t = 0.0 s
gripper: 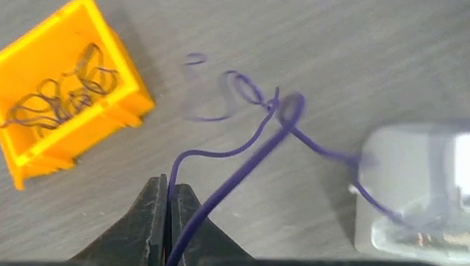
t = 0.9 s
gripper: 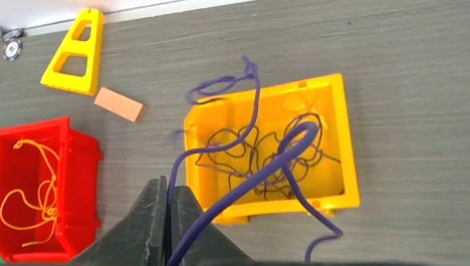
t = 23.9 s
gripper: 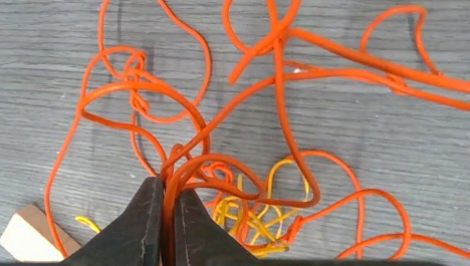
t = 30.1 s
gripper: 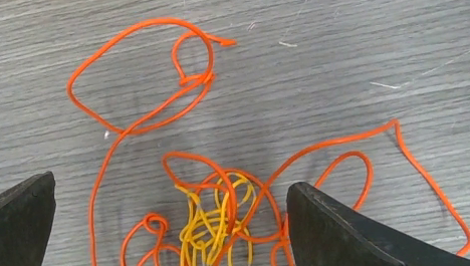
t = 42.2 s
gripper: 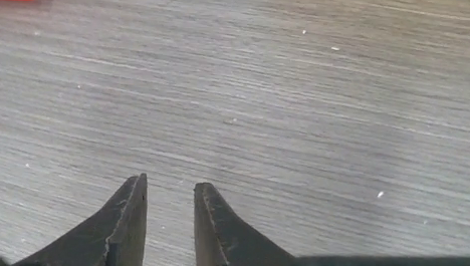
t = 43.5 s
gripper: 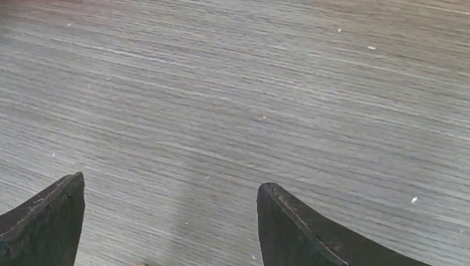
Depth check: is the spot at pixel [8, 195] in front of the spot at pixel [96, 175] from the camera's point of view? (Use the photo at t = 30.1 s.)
Yep.
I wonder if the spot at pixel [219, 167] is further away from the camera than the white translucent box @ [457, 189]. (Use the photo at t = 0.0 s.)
Yep.
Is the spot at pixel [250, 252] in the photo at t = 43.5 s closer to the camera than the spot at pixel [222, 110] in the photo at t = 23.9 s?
Nope.
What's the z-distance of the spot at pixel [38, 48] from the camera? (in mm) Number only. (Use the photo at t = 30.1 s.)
210
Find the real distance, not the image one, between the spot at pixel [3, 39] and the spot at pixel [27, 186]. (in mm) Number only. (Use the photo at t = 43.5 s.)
117
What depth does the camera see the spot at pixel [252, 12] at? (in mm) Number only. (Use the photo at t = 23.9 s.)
182
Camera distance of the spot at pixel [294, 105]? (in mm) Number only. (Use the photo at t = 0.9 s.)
449
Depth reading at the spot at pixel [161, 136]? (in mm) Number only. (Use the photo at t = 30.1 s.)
205
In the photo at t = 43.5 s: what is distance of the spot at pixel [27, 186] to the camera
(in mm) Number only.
275
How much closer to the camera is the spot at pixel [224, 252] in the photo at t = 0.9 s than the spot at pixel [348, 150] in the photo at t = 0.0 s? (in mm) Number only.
330
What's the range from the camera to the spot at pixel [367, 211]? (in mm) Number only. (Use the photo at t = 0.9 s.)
442
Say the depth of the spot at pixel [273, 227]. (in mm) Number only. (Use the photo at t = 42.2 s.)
254
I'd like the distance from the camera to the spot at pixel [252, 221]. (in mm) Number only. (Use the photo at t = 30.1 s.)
200
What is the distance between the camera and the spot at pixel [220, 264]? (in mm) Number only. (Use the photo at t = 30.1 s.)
200
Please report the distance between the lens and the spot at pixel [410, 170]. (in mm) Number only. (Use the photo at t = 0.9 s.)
440
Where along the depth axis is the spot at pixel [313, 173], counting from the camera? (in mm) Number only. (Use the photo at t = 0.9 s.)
464
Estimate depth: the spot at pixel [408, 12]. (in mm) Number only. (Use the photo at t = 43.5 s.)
273
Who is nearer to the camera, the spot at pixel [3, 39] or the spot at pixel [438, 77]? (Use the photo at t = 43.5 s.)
spot at pixel [438, 77]
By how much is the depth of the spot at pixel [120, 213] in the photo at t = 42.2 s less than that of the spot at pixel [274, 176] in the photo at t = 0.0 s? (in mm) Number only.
314
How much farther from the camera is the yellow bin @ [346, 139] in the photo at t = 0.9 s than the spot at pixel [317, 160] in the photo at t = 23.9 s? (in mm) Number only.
200
